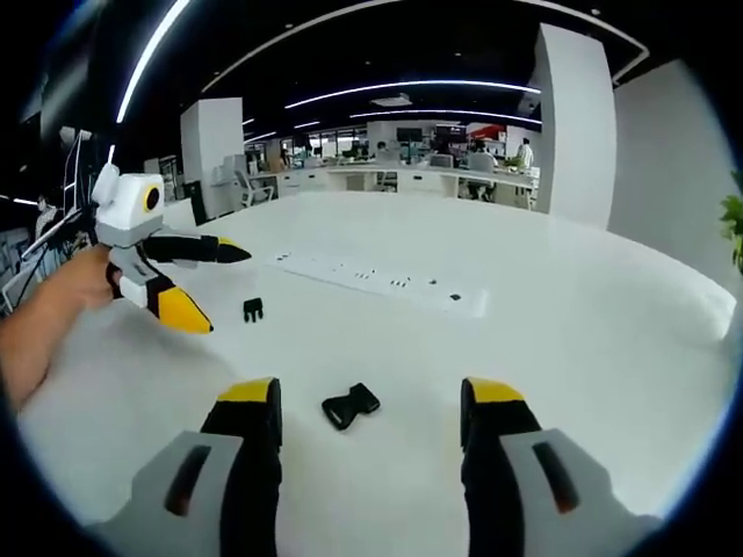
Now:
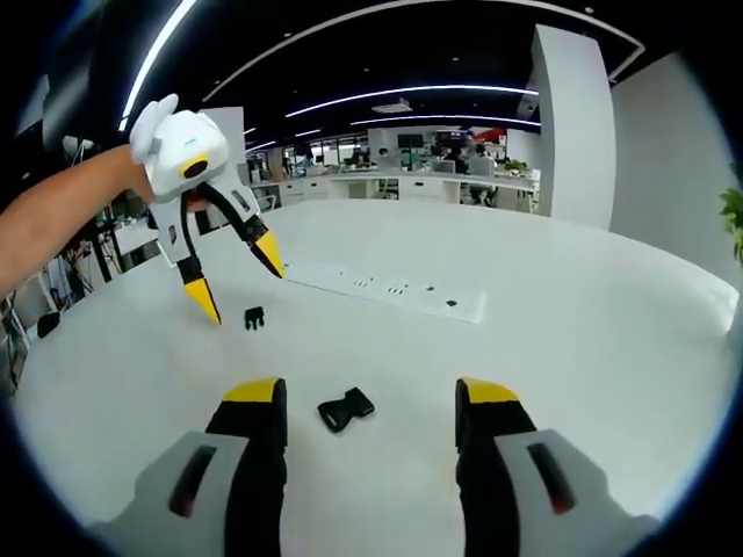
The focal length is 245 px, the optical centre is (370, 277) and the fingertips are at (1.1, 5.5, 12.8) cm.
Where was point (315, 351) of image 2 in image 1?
[316, 344]
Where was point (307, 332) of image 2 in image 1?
[307, 325]
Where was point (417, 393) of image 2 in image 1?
[422, 390]
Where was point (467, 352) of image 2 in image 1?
[469, 346]
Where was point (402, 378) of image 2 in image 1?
[406, 374]
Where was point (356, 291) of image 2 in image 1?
[358, 284]
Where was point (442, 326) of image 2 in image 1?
[444, 321]
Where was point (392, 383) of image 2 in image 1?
[398, 378]
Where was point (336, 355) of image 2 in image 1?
[338, 349]
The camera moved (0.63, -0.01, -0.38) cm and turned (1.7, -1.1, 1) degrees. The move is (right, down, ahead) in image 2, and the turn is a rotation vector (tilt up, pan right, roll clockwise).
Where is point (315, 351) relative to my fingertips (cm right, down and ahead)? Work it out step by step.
In image 1: (316, 344)
Lens distortion: small
With the camera's turn undone = (316, 344) rotated by (-1.7, 1.1, -1) degrees = (322, 352)
Shift in x = 322 - 315 = 7 px, too small to triangulate
Depth by eye ≈ 17.8 cm
Right of the camera ≈ -4.2 cm
Down from the camera ≈ 5.6 cm
From the fingertips = (right, down, depth) - fingertips = (-4.2, 5.6, 17.8) - (1.1, 5.5, 12.8) = (-5.3, 0.1, 5.0) cm
If I closed now, would that point be between the fingertips? no
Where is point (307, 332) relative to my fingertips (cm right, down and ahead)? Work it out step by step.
In image 1: (307, 325)
Lens distortion: small
With the camera's turn undone = (307, 325) rotated by (-1.7, 1.1, -1) degrees = (313, 333)
Shift in x = 313 - 307 = 6 px, too small to triangulate
Depth by eye ≈ 20.0 cm
Right of the camera ≈ -5.4 cm
Down from the camera ≈ 4.7 cm
From the fingertips = (right, down, depth) - fingertips = (-5.4, 4.7, 20.0) - (1.1, 5.5, 12.8) = (-6.5, -0.8, 7.2) cm
If I closed now, would that point be between the fingertips? no
